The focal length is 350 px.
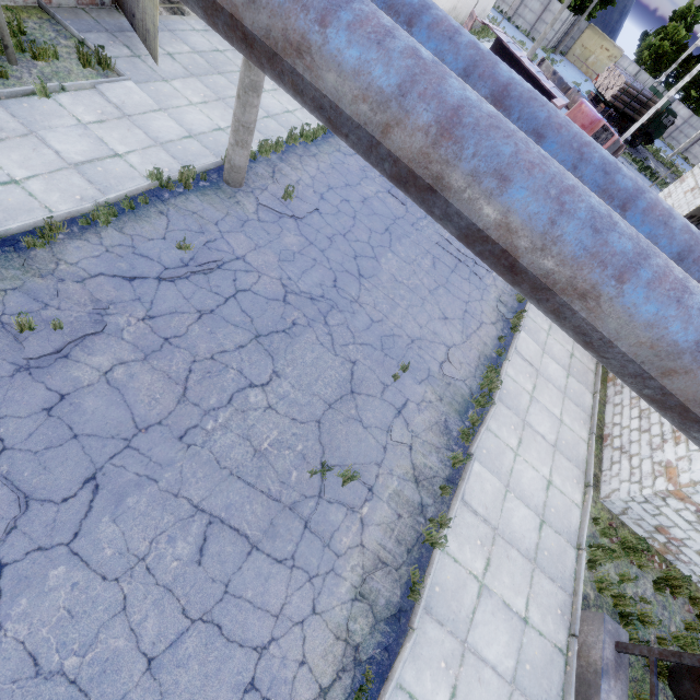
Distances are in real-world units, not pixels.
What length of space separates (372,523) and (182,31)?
1495 cm

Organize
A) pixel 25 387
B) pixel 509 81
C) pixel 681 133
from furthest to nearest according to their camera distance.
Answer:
pixel 681 133
pixel 25 387
pixel 509 81

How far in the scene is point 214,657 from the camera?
171 inches

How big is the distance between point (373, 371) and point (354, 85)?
612 centimetres

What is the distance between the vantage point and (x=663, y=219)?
2.31 m

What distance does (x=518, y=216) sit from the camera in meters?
1.70

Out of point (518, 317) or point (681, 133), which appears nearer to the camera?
point (518, 317)

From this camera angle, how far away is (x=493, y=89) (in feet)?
7.59

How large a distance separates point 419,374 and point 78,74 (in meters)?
10.6

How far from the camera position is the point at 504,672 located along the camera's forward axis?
566 cm

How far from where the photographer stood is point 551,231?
66.0 inches

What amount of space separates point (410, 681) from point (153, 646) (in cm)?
358

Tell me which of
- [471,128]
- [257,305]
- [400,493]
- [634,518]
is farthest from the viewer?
[634,518]

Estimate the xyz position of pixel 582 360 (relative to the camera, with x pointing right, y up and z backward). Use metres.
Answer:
(7.56, -0.34, -11.38)

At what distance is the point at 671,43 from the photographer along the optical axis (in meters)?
51.8

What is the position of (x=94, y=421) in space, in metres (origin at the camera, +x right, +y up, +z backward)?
(-3.65, -1.02, -5.00)

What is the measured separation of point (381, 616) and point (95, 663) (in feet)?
12.0

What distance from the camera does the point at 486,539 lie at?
6.71 meters

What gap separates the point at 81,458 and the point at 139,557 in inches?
60.2

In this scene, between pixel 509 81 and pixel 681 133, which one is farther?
pixel 681 133

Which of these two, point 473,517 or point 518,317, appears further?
point 518,317

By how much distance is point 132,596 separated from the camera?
4289 mm

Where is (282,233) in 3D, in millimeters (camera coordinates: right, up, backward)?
(-1623, 2811, -8445)
